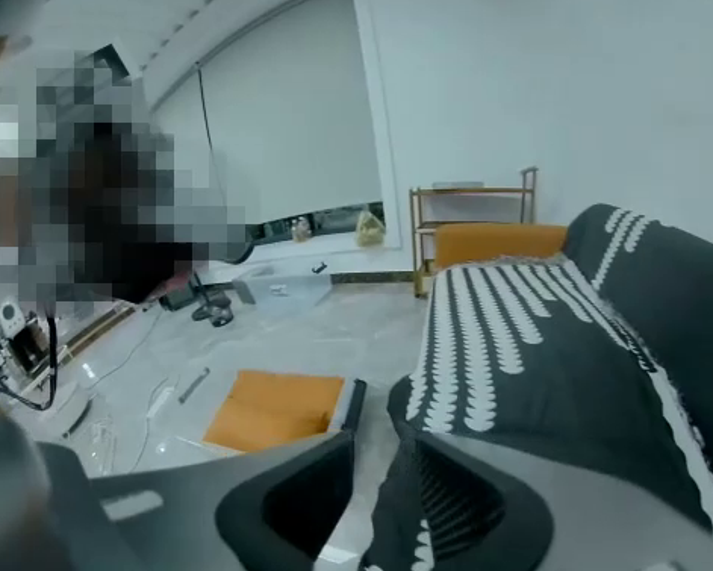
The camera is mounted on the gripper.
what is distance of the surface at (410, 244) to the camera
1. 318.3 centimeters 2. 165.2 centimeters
2. 165.2 centimeters
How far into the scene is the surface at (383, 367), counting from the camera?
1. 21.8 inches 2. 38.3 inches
2. 38.3 inches
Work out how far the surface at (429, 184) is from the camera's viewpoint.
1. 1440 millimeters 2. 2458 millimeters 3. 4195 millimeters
1. 1440 millimeters
